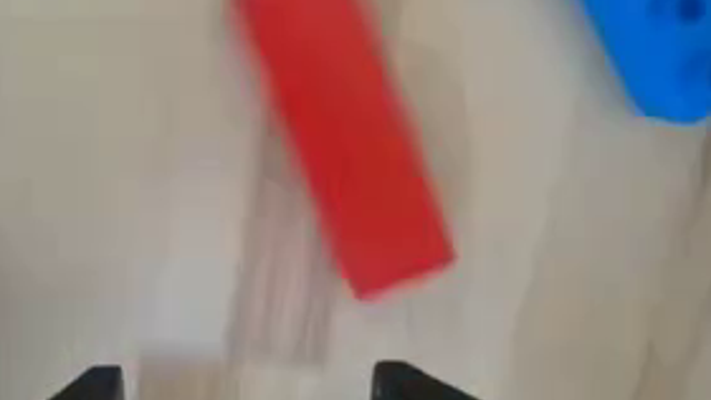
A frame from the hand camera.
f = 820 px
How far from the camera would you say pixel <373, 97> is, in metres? around 0.18 m
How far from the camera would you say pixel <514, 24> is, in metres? around 0.19 m
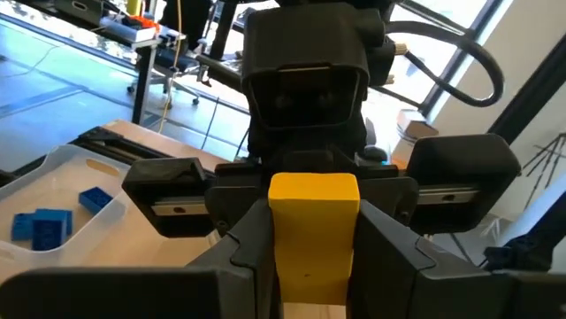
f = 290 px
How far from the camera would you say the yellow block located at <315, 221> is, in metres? around 0.09 m
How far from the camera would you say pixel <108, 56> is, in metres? around 3.18 m
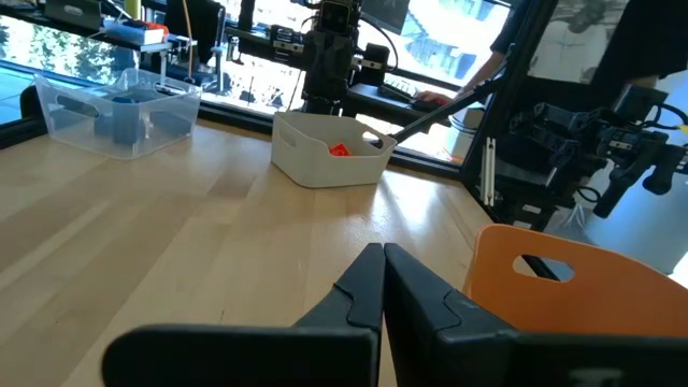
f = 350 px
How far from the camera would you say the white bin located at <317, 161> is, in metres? around 0.54 m
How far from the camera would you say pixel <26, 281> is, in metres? around 0.27 m
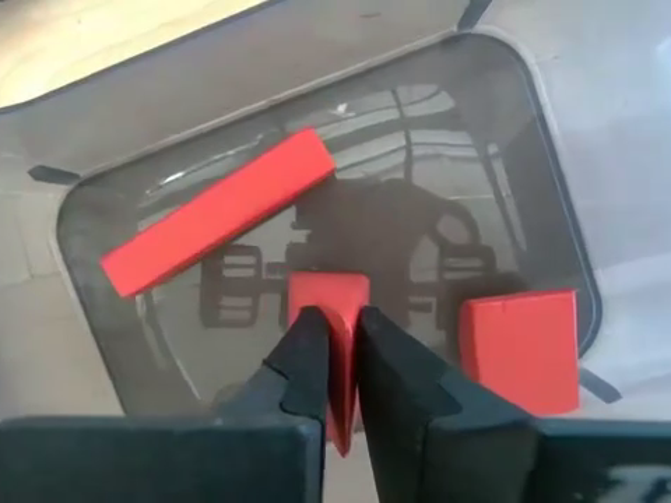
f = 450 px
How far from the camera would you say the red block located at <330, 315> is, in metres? around 0.10 m
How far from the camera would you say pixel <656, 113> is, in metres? around 0.17 m
